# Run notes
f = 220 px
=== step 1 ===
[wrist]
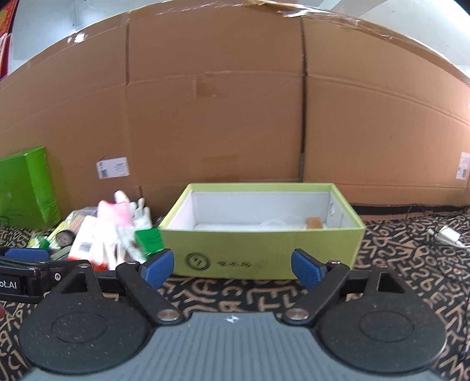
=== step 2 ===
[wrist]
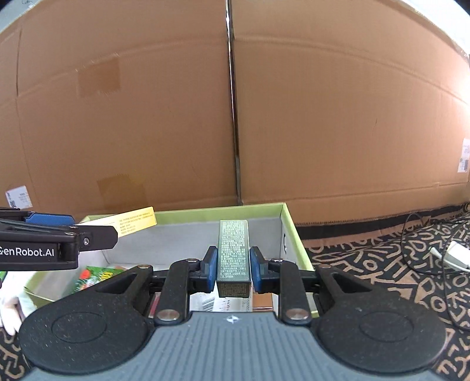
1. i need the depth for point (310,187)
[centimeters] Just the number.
30.7
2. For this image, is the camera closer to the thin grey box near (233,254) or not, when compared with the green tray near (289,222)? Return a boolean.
true
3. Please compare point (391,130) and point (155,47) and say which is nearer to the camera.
point (155,47)
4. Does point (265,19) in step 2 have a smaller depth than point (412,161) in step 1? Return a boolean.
true
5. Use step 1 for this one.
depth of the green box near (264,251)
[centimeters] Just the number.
28.3
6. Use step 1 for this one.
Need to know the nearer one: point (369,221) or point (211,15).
point (211,15)
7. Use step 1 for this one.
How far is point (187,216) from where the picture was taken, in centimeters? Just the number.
40.4
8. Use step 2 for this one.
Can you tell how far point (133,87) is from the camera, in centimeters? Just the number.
23.1
